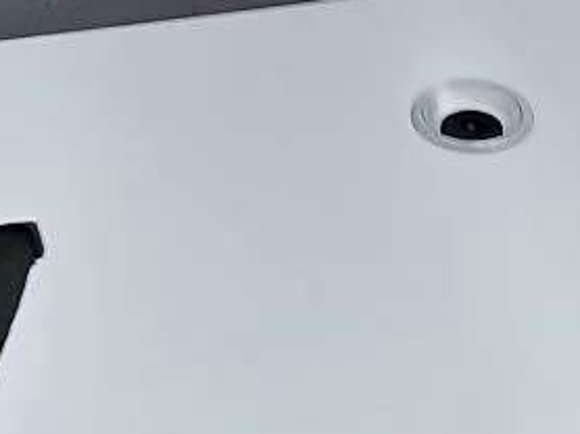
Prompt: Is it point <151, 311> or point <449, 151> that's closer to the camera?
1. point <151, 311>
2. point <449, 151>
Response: 1

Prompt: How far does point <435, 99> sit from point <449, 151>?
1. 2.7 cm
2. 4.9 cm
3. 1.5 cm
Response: 2

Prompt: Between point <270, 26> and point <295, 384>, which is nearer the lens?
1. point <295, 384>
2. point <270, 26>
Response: 1

